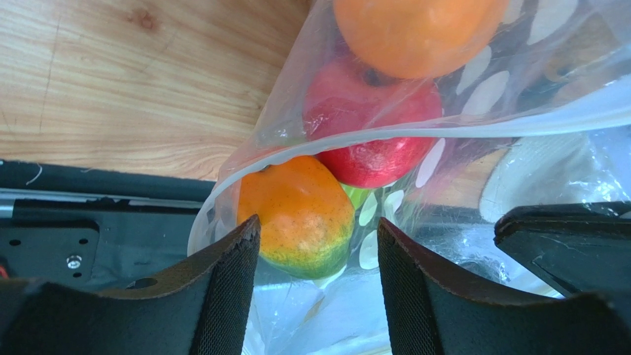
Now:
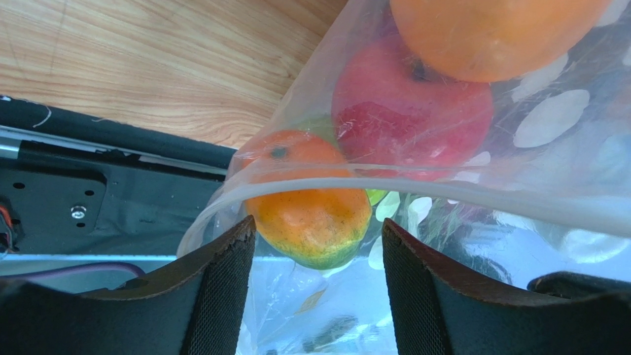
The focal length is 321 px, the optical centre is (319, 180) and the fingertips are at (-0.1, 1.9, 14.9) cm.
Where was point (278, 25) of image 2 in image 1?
[242, 64]
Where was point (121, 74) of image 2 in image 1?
[105, 125]
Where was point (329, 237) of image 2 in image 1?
[321, 236]
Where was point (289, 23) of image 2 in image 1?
[252, 61]
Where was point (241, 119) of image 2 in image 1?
[220, 153]
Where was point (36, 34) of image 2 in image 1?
[25, 100]
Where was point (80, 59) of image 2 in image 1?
[66, 117]
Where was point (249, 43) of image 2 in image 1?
[218, 83]
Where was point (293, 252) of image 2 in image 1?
[290, 259]
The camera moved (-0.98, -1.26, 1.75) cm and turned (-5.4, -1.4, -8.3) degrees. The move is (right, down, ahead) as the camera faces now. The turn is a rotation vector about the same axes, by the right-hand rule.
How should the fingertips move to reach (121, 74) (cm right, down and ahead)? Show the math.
In image 1: (105, 125)
Lens distortion: small
Without the rotation = (105, 125) rotated by (5.4, 1.4, 8.3) degrees = (123, 64)
Parallax in y = 64 - 74 = -10 px
Pixels from centre = 64 - 180 = -116 px
Depth = (focal length * move down - pixels from centre * move ahead) / parallax = (321 * (-1.26) - (-116) * 1.75) / (-10) = (-404.46 - (-203)) / (-10) = -201.46 / (-10) = 20.1 cm
Right of the camera ≈ -12.6 cm
Down from the camera ≈ -6.8 cm
Offset = (right, down, depth) - fingertips = (-12.6, -6.8, 20.1) - (-0.1, 1.9, 14.9) = (-12.5, -8.7, 5.2) cm
Is that point where the fingertips would close? no
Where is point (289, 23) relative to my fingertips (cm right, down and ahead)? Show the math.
In image 1: (252, 61)
Lens distortion: small
Without the rotation = (252, 61) rotated by (5.4, 1.4, 8.3) degrees = (278, 18)
Parallax in x = 278 - 289 = -11 px
Pixels from centre = 278 - 319 = -41 px
Depth = (focal length * move right - pixels from centre * move ahead) / parallax = (321 * (-0.98) - (-41) * 1.75) / (-11) = (-314.58 - (-71.75)) / (-11) = -242.83 / (-11) = 22.1 cm
Right of the camera = (x - centre x) * depth / focal length = (289 - 319) * 22.1 / 321 = -2.1 cm
Down from the camera = (y - centre y) * depth / focal length = (23 - 180) * 22.1 / 321 = -10.8 cm
Offset = (right, down, depth) - fingertips = (-2.1, -10.8, 22.1) - (-0.1, 1.9, 14.9) = (-2.0, -12.7, 7.2) cm
Is that point where the fingertips would close? no
